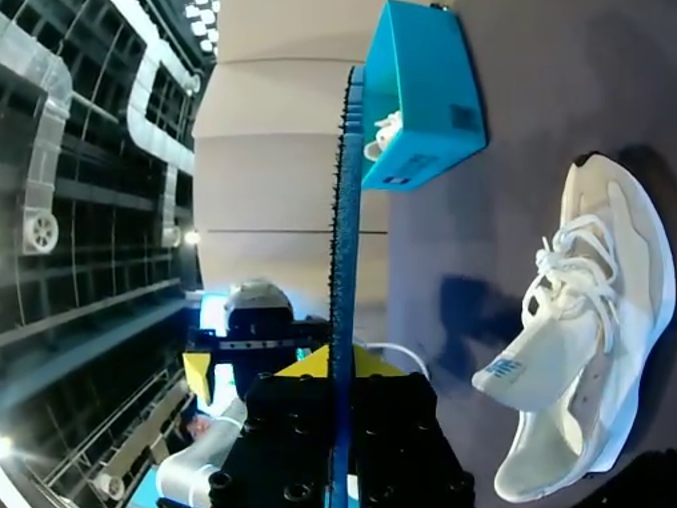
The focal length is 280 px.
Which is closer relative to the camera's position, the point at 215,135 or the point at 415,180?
the point at 415,180

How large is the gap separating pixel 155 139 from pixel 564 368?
23.313ft

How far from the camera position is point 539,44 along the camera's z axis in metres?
0.200

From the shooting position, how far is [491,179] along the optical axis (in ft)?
1.189

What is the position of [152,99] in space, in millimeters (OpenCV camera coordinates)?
(-4232, -3440, 4596)

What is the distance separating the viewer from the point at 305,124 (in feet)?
5.638

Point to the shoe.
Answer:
(584, 315)

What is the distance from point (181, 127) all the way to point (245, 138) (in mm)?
5989

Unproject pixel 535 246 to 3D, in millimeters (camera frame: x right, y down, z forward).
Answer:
(235, -8, 277)

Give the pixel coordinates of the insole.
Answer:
(343, 251)

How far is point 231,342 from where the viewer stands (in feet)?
0.783

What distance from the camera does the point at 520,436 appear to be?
0.168m

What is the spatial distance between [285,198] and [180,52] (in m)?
6.332

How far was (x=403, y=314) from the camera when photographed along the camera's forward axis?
780 mm

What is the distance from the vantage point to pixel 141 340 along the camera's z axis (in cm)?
525.4

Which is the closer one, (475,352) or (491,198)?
(491,198)

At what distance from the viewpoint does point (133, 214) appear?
5.352 meters

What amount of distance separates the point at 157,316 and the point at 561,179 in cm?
759.7

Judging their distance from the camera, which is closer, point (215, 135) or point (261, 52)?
point (215, 135)
